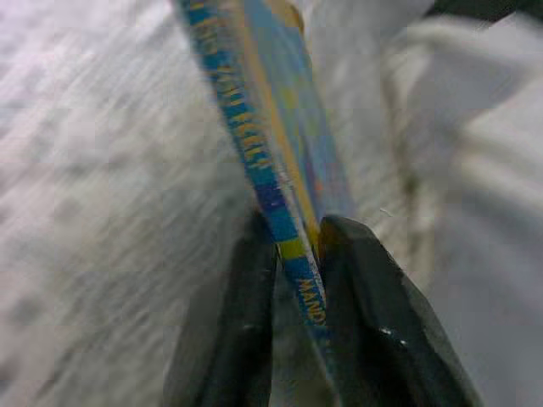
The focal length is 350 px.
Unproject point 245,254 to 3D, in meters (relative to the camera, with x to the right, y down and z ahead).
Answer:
(-0.006, 0.011, 0.072)

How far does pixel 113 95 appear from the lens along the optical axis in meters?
0.175

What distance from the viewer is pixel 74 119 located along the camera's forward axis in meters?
0.153

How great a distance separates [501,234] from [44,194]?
216mm

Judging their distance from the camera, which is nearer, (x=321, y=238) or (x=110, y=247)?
(x=321, y=238)

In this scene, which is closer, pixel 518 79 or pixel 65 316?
pixel 65 316

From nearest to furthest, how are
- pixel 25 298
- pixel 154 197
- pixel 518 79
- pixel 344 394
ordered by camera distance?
pixel 344 394, pixel 25 298, pixel 154 197, pixel 518 79

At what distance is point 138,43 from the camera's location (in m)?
0.215

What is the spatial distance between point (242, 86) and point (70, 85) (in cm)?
13.7

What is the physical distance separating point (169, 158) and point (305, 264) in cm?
11.0

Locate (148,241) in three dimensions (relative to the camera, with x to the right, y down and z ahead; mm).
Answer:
(-50, 15, 135)

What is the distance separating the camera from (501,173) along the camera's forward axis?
20.6cm

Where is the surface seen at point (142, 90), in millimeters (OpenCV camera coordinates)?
(-73, -62, 189)

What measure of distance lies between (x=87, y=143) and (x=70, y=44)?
0.072 metres

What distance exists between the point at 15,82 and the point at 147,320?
0.392ft

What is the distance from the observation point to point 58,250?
0.115 m

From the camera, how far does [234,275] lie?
6.8 centimetres

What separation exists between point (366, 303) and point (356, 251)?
0.013 meters

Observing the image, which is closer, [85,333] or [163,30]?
[85,333]

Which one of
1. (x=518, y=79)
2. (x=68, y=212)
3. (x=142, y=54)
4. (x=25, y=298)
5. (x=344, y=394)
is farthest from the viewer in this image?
(x=518, y=79)

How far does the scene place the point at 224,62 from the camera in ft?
0.220

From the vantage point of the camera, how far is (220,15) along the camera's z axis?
0.066 meters

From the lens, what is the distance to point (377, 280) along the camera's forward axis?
0.067 metres
